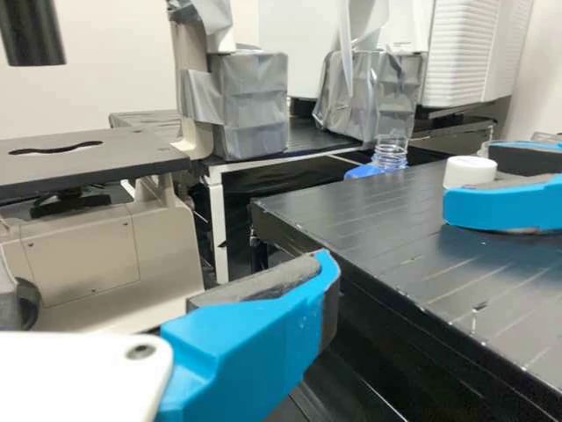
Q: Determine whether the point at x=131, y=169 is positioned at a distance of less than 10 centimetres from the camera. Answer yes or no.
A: no
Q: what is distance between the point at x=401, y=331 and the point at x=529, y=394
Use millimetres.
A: My estimate is 62 millimetres.
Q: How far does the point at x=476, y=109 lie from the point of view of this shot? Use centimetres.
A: It's about 77.3 centimetres away.
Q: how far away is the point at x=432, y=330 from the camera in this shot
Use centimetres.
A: That's 17.9 centimetres.
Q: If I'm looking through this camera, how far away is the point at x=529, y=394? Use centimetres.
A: Looks like 14.5 centimetres.
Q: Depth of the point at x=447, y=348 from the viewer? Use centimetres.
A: Looks like 17.4 centimetres.
